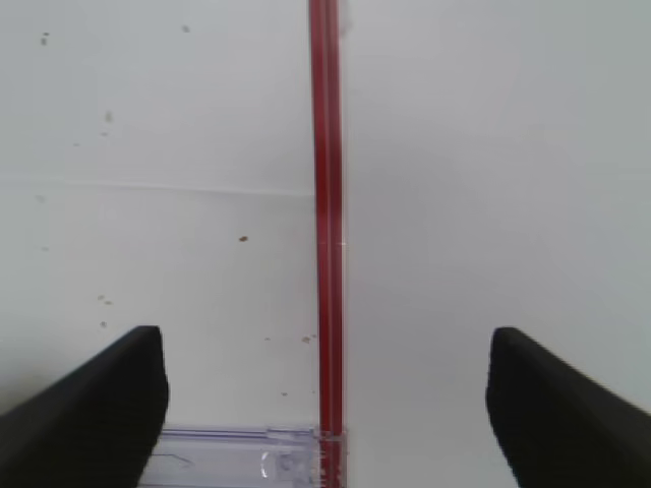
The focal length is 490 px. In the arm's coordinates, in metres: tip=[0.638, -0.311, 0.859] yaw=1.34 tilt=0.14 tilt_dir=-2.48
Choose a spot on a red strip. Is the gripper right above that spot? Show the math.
Red strip: at (323, 25)
Spot straight below the gripper: (349, 248)
Gap right in the picture ~ -0.010 m
Gap up in the picture ~ 0.084 m
Picture right, in the arm's axes = (cos(yaw), sin(yaw)) = (cos(1.34), sin(1.34)) = (0.229, 0.973)
Picture up, in the arm's axes = (-sin(yaw), cos(yaw)) = (-0.973, 0.229)
Move = gap right * picture right + gap up * picture up = -0.010 * (0.229, 0.973) + 0.084 * (-0.973, 0.229) = (-0.084, 0.010) m
New position = tip + move = (0.638, -0.311) + (-0.084, 0.010) = (0.554, -0.301) m
Length of the move = sqrt((-0.084)**2 + 0.010**2) = 0.085 m
Lined up (within 0.02 m)? 0.085 >= 0.02, so no
